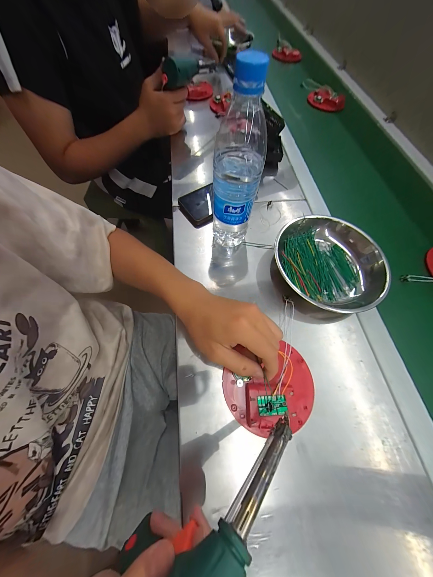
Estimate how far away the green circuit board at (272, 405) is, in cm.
22.6
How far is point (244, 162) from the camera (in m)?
0.227
